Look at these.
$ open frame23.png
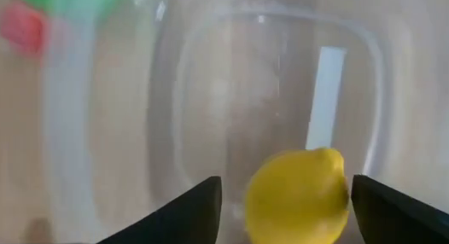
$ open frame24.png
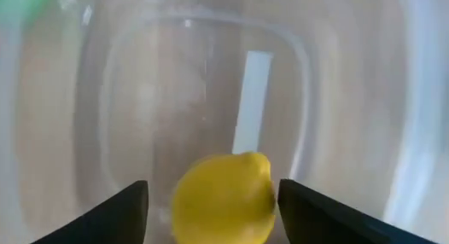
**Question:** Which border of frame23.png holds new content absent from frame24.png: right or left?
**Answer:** Left

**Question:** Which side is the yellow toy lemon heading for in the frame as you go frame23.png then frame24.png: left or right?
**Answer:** Left

